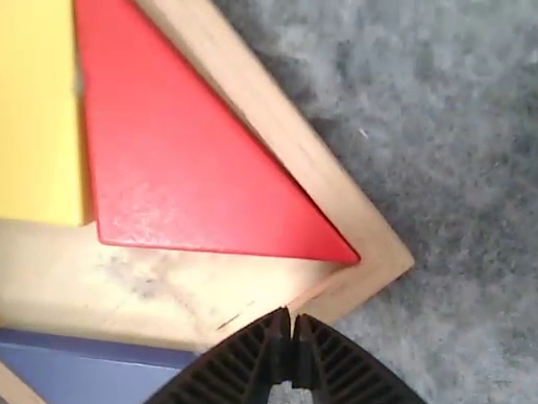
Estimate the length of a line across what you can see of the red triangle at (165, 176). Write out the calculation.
Actual size ≈ 4.8 cm
Edges: (99, 237), (233, 115)
Size in the image = √((233 − 99)² + (237 − 115)²) = 181 px
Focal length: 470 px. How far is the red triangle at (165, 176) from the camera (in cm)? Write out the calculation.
Distance = focal length × actual size / size in the image = 470 × 4.8 / 181 = 12.5 cm
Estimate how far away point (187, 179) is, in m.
0.12
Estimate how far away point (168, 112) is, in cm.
11.4
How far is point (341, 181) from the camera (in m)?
0.12
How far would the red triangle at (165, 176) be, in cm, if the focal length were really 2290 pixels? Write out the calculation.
Distance = focal length × actual size / size in the image = 2290 × 4.8 / 181 = 60.7 cm
